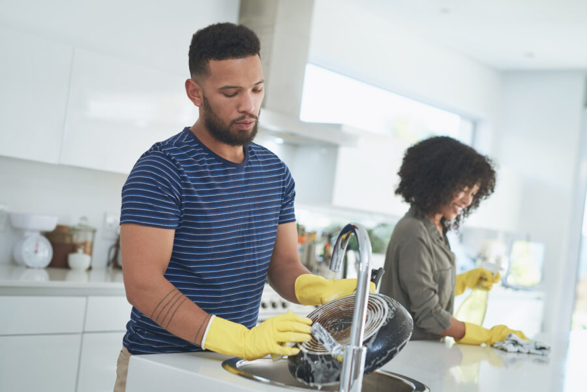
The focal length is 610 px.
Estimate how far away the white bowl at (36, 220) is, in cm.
283.6
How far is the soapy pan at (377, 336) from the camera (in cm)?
107.0
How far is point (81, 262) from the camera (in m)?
3.012
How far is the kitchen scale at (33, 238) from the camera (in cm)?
286.5
